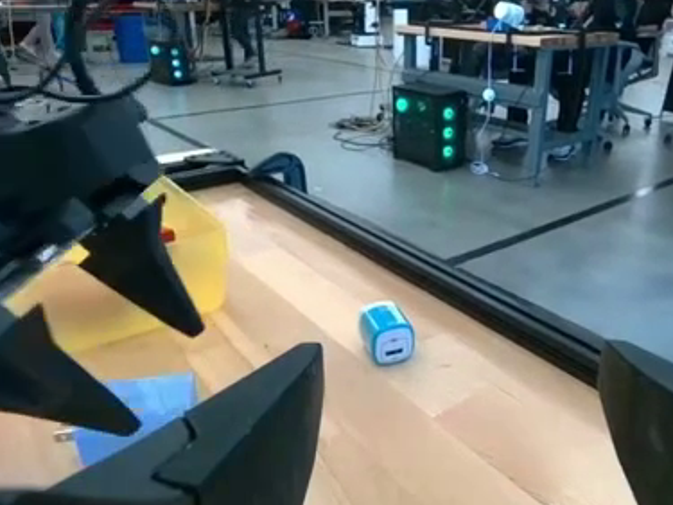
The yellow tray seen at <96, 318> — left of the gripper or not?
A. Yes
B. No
A
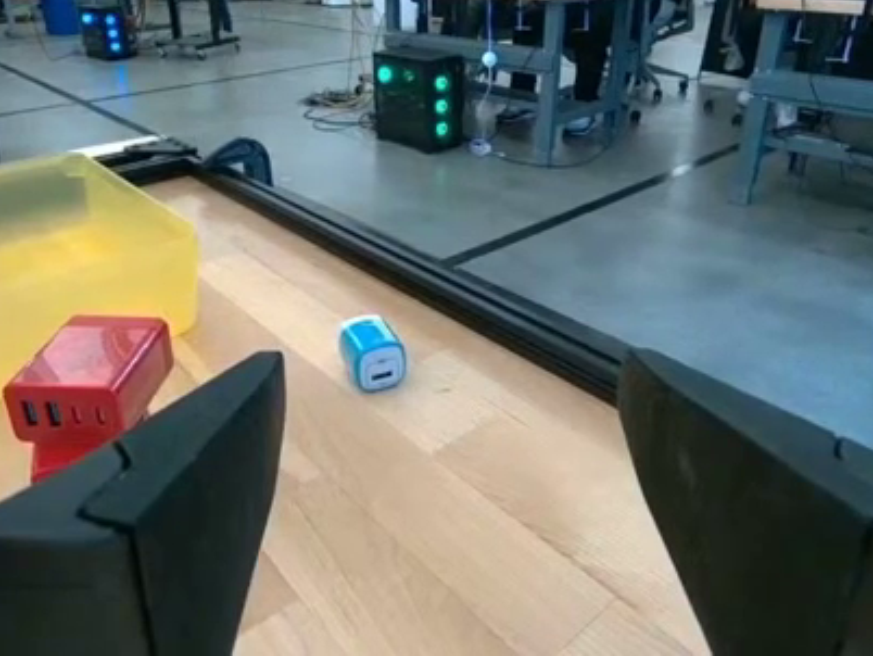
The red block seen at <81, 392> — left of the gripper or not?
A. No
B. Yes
B
